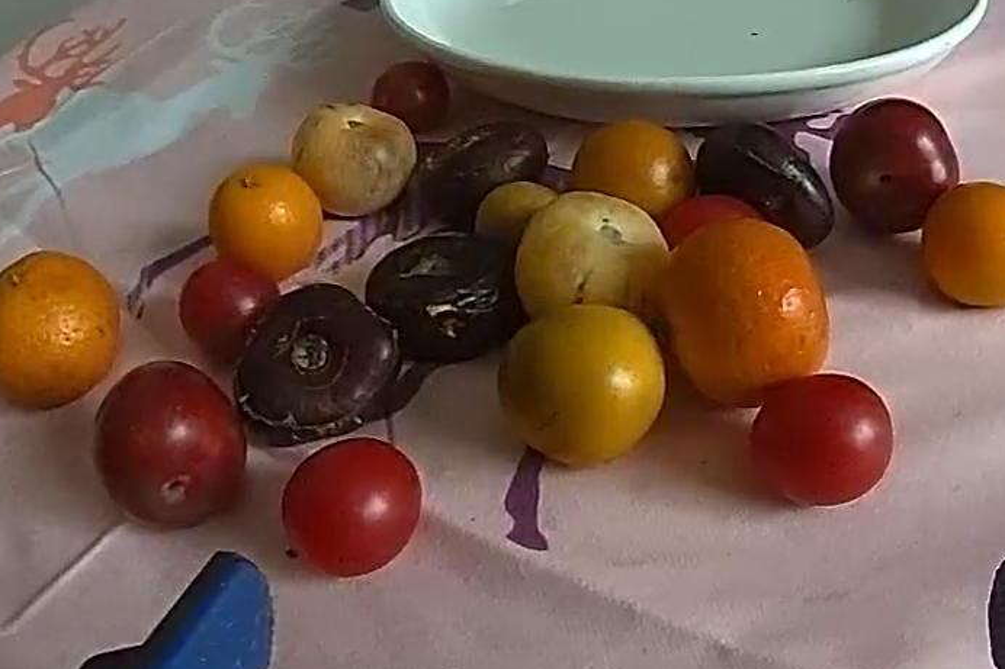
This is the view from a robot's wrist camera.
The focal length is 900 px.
- need width of the red tomato seen at (825, 434)
(in centimeters) Return JSON.
- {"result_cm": 3.1}
